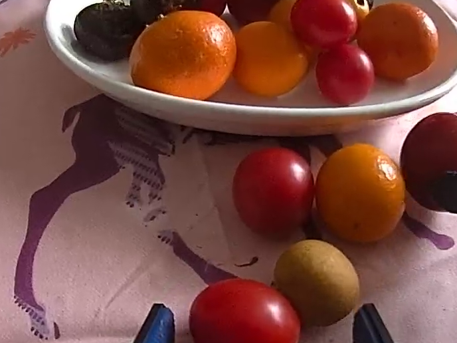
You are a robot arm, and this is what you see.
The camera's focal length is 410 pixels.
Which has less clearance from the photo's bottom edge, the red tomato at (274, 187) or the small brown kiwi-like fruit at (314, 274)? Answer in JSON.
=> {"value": "the small brown kiwi-like fruit"}
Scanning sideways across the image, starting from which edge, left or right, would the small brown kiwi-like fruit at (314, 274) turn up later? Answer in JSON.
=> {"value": "left"}
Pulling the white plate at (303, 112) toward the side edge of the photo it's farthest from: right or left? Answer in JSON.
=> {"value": "left"}
